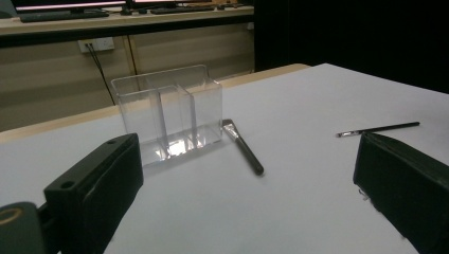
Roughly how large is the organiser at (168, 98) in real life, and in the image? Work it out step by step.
True size ~ 12.3 cm
Opposite edges: (125, 124), (221, 94)
Apparent size = sqrt((221 - 125)**2 + (124 - 94)**2) = 101 px
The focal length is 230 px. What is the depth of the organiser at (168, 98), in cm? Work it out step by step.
Distance from the camera = focal length * true size / apparent size = 230 * 12.3 / 101 = 28.0 cm
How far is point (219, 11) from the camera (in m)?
1.580
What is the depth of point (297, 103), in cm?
45.2
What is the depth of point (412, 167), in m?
0.066
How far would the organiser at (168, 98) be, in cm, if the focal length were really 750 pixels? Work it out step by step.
Distance from the camera = focal length * true size / apparent size = 750 * 12.3 / 101 = 91.3 cm
